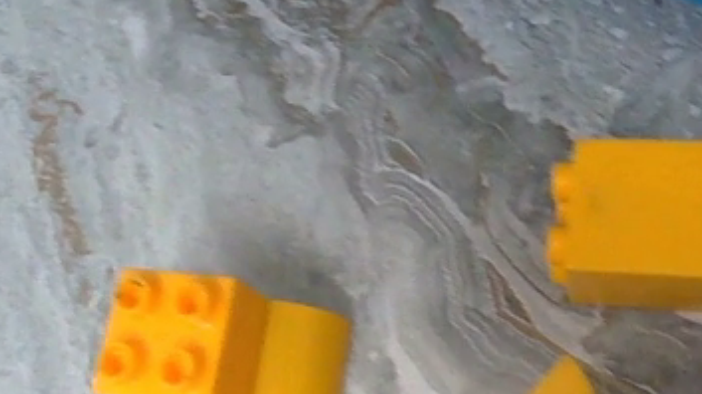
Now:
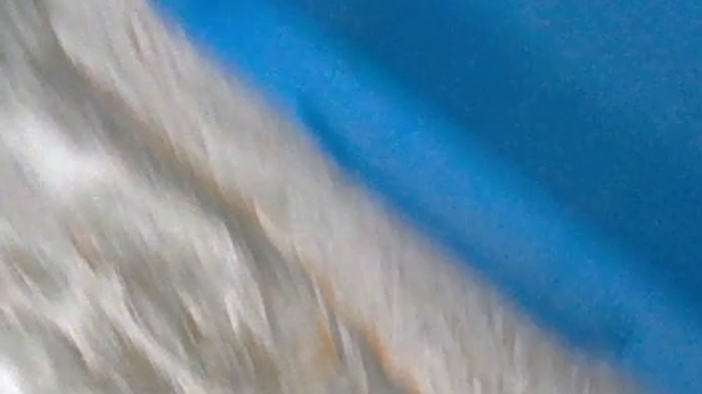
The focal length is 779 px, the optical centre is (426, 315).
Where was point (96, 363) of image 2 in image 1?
[207, 15]
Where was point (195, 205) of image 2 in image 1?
out of view
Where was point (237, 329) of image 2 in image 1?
out of view
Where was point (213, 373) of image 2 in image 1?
[296, 18]
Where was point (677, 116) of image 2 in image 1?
out of view
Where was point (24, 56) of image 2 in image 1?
out of view
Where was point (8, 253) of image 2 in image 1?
out of view
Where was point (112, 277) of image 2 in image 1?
out of view
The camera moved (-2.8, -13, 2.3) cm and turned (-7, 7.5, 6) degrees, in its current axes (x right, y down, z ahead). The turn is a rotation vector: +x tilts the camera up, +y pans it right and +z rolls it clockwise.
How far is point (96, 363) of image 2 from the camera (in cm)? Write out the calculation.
In image 1: (207, 15)
Lens distortion: small
With the camera's turn undone = (207, 15) rotated by (7, -7.5, -6) degrees = (36, -86)
Disparity in y = -86 - 363 = -449 px
Pixels from centre = -86 - 315 = -401 px
Depth = (focal length * move down - pixels from centre * move ahead) / disparity = (779 * (-13) - (-401) * 2.3) / (-449) = (-10127 - (-922.3)) / (-449) = -9204.7 / (-449) = 20.5 cm
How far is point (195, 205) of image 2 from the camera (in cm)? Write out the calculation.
In image 1: out of view, so can't triangulate
Estimated depth: about 20.4 cm
